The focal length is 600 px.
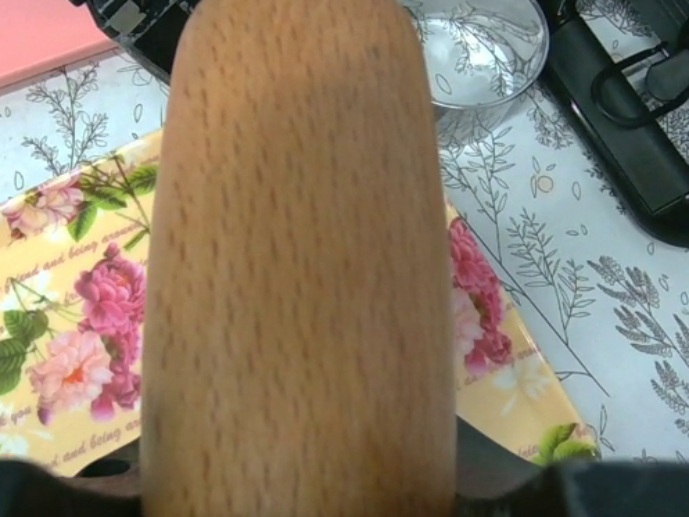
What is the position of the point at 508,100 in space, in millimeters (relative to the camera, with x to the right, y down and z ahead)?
(68, -66, 255)

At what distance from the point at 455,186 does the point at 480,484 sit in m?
0.210

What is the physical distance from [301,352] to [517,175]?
0.236m

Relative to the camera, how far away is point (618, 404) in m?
0.246

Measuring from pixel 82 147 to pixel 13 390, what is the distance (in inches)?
4.21

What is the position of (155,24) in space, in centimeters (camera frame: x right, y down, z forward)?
(-5.8, -7.2, 18.5)

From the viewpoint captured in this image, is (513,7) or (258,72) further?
(513,7)

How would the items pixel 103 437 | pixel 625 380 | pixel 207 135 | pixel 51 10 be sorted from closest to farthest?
pixel 207 135 < pixel 103 437 < pixel 625 380 < pixel 51 10

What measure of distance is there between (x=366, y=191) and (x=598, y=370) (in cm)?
22.2

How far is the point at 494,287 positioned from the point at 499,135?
0.075 metres

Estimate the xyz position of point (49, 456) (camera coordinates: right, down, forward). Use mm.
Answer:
(-114, 76, 221)

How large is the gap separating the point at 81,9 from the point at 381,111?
0.857 feet

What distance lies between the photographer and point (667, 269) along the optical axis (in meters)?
0.262

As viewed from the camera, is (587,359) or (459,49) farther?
(459,49)

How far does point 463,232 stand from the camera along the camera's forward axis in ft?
0.802

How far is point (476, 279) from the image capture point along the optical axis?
24.4 cm

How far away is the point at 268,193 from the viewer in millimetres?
58

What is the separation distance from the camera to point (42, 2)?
273mm

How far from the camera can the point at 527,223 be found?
10.39 inches

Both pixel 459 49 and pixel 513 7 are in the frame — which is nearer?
pixel 513 7

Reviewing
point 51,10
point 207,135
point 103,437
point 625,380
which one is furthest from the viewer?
point 51,10

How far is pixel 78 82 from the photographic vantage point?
10.57 inches

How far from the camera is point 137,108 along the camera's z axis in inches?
10.50
